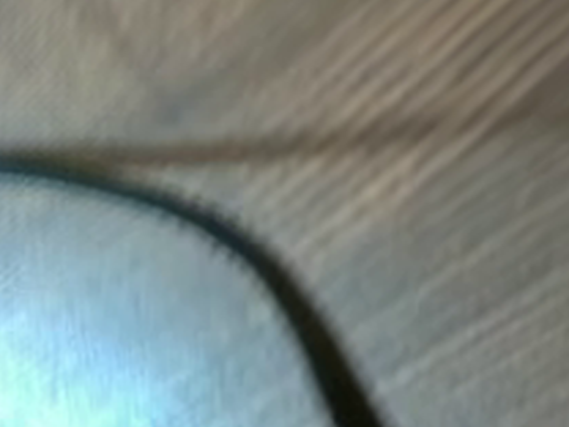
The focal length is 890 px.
Please identify which of the spot at pixel x=567, y=4 and the spot at pixel x=222, y=357 is nearest the camera. Answer: spot at pixel x=567, y=4
distance from the spot at pixel x=477, y=338 to the spot at pixel x=305, y=187? Use m. Answer: 0.046
Can you tell how far the spot at pixel x=305, y=187 is from the camera? Use m. Answer: 0.188
Depth reading at the spot at pixel x=12, y=86? Use m. Answer: 0.209
I'm checking: the spot at pixel x=53, y=23 further than 0.47 m from the camera? Write 1 for yes and 0 for no. Answer: 0
How far into the scene is the spot at pixel x=504, y=395, counting from the camera? Use m. Answer: 0.179
